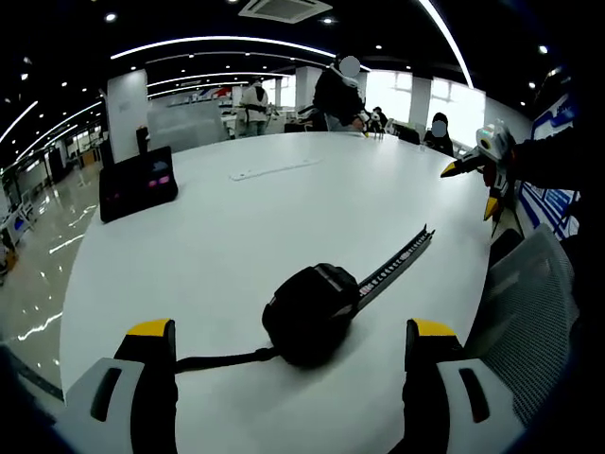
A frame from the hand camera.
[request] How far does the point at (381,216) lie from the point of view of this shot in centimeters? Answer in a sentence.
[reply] From where the picture was taken, the point at (381,216) is about 39.7 centimetres away.
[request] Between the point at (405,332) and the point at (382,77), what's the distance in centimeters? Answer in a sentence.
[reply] The distance from the point at (405,332) to the point at (382,77) is 701.2 centimetres.
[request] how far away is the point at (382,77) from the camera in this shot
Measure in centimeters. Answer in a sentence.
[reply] Along the camera's viewing axis, the point at (382,77) is 448.4 centimetres out.
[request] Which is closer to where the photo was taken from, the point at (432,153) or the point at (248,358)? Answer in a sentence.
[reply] Between the point at (432,153) and the point at (248,358), the one closer to the camera is the point at (248,358).
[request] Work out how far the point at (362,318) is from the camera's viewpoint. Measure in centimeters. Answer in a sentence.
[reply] The scene depth at the point at (362,318) is 20.9 centimetres.
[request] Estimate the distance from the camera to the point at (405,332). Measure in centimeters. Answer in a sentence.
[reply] The camera sees the point at (405,332) at a depth of 18.7 centimetres.
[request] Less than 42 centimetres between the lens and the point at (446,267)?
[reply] Yep
